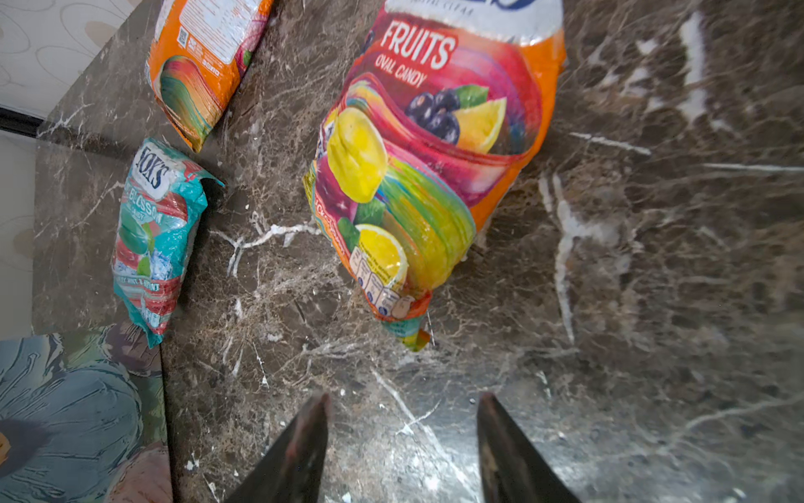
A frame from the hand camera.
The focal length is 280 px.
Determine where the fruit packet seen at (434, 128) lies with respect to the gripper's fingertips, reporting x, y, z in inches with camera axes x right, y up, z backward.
(0.5, 3.5, -0.1)
